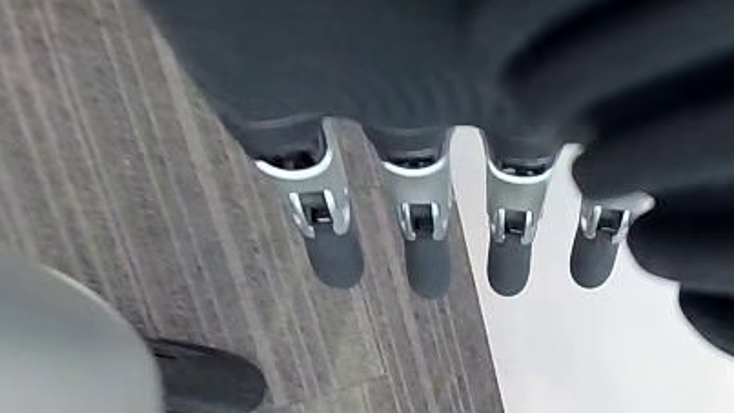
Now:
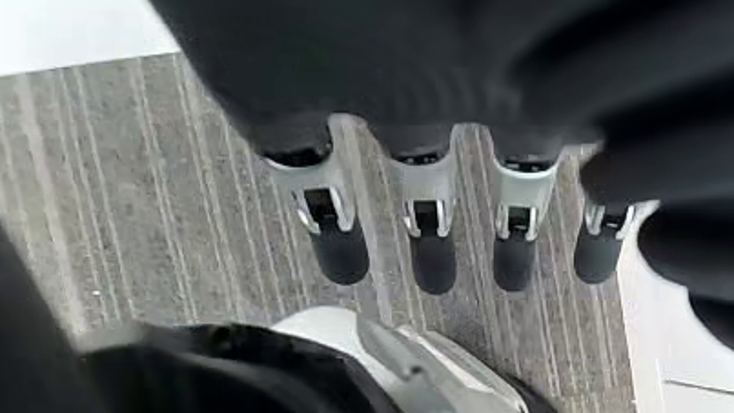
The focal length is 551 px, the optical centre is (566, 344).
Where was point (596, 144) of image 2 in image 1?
on the gripper
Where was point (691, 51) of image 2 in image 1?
on the gripper
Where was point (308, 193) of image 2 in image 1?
on the gripper
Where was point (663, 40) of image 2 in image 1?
on the gripper
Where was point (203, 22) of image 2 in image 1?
on the gripper
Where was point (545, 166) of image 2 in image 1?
on the gripper
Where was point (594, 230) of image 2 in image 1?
on the gripper
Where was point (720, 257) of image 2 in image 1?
on the gripper
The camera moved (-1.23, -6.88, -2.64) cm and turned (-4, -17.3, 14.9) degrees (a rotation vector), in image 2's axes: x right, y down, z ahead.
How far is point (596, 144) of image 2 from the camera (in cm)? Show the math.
Same point in image 1: it moves with the camera, so can't triangulate
Depth ≈ 7.1 cm
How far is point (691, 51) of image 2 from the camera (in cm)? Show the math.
Same point in image 1: it moves with the camera, so can't triangulate
Depth ≈ 5.0 cm
